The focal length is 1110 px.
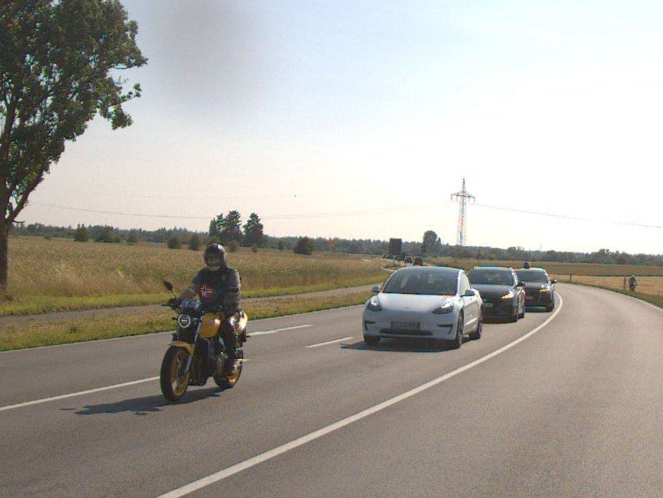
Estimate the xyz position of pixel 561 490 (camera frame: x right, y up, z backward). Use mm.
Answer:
(1602, -1602, -7632)

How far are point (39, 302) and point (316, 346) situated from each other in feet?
51.3

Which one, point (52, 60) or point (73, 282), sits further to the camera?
point (73, 282)

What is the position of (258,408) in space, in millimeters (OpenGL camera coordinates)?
(-742, -1556, -11401)

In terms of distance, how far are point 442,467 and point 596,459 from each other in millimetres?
1391

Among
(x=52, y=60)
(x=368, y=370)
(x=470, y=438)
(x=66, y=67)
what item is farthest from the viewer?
(x=66, y=67)

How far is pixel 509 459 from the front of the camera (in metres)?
8.80

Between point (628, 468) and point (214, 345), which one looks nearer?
point (628, 468)

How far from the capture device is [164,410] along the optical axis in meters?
11.0

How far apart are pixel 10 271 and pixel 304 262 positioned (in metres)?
29.3

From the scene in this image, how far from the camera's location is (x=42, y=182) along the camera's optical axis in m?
34.9

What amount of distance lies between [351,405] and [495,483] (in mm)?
4005

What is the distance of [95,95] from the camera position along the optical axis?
102ft

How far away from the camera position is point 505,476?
8070mm

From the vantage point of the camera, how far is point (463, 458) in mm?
8712

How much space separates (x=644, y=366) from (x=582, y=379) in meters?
2.82

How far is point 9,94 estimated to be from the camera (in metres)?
30.2

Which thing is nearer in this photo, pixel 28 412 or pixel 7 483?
pixel 7 483

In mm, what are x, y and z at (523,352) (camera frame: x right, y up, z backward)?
(3416, -1755, -19623)

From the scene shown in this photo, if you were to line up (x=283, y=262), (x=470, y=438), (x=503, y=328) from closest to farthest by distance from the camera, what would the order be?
(x=470, y=438) → (x=503, y=328) → (x=283, y=262)

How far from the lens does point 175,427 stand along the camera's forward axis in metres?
10.1

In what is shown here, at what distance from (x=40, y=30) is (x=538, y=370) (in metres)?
18.4

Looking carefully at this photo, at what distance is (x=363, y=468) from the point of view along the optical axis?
825cm
